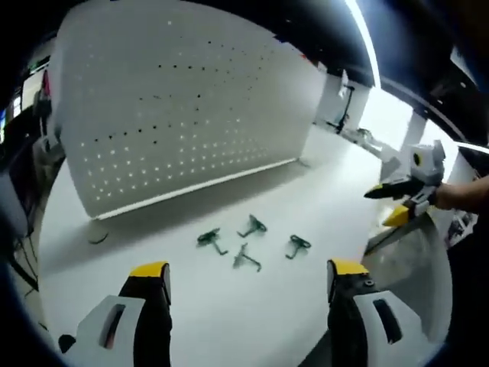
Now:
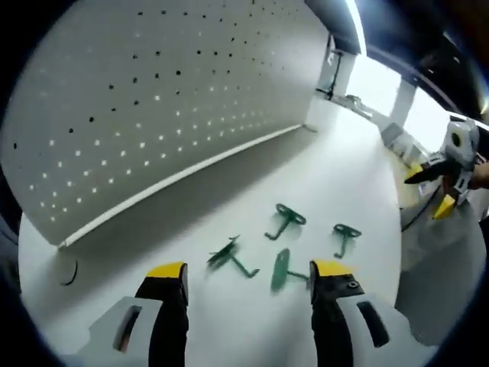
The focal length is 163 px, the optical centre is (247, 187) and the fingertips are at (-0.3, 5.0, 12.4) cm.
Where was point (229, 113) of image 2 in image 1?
[229, 149]
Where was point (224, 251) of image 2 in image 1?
[208, 236]
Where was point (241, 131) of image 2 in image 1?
[238, 163]
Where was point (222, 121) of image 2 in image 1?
[223, 155]
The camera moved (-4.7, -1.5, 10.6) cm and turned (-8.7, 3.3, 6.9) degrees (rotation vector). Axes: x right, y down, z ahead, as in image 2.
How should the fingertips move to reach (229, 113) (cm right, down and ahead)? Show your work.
In image 1: (229, 149)
Lens distortion: small
Corrected for the turn = (229, 149) rotated by (8.7, -3.3, -6.9) degrees = (212, 125)
Parallax in x = 212 - 229 = -17 px
Pixels from centre = 212 - 247 = -35 px
Depth = (focal length * move right - pixels from centre * move ahead) / parallax = (163 * (-4.7) - (-35) * 10.6) / (-17) = (-766.1 - (-371)) / (-17) = -395.1 / (-17) = 23.2 cm
Right of the camera ~ -2.7 cm
Down from the camera ~ -11.3 cm
Offset = (right, down, depth) - fingertips = (-2.7, -11.3, 23.2) - (-0.3, 5.0, 12.4) = (-2.4, -16.3, 10.8) cm
Would closing now pinch that exact spot? no
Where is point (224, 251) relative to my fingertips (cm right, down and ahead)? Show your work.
In image 1: (208, 236)
Lens distortion: small
Corrected for the turn = (208, 236) rotated by (8.7, -3.3, -6.9) degrees = (204, 215)
Parallax in y = 215 - 251 = -36 px
Pixels from centre = 215 - 187 = 28 px
Depth = (focal length * move down - pixels from centre * move ahead) / parallax = (163 * (-1.5) - 28 * 10.6) / (-36) = (-244.5 - 296.8) / (-36) = -541.3 / (-36) = 15.0 cm
Right of the camera ~ -2.3 cm
Down from the camera ~ 6.4 cm
Offset = (right, down, depth) - fingertips = (-2.3, 6.4, 15.0) - (-0.3, 5.0, 12.4) = (-2.0, 1.4, 2.6) cm
Would closing now pinch that exact spot? no
